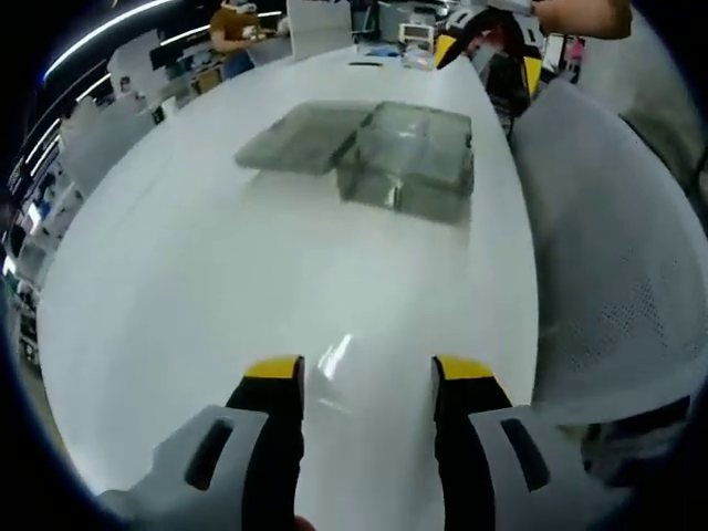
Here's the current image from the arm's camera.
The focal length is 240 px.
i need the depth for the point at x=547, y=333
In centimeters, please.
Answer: About 14.7 cm.
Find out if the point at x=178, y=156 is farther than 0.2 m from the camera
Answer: Yes.
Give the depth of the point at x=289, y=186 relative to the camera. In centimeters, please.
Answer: About 23.5 cm.
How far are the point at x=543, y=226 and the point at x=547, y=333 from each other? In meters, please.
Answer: About 0.126 m.
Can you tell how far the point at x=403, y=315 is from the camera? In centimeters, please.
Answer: About 15.6 cm.
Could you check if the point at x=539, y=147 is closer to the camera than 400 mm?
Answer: Yes.
